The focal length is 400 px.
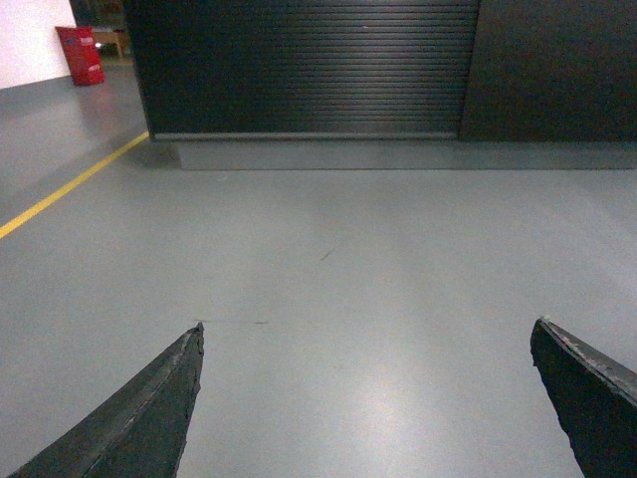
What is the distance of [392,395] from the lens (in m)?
0.782

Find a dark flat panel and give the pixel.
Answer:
(551, 64)

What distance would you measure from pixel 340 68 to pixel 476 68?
529 mm

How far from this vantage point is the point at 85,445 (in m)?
0.064

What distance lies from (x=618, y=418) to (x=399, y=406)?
2.457 feet

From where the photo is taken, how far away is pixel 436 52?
158.7 cm

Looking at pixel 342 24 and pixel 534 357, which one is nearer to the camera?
pixel 534 357

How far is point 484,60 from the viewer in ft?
5.131

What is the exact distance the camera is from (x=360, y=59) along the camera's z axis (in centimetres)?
161.0

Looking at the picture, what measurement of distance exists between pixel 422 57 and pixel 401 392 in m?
1.337

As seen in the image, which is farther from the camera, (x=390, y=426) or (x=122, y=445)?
(x=390, y=426)

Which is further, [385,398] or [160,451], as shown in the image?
[385,398]

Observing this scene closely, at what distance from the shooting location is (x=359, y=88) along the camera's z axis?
64.99 inches

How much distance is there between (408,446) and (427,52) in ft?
4.745

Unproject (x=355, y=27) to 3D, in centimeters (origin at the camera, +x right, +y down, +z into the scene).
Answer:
(10.5, -85.1, 155.8)

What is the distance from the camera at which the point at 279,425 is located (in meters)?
0.733

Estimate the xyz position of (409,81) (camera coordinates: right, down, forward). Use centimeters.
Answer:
(32.7, -67.4, 163.5)

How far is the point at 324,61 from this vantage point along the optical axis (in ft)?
5.280
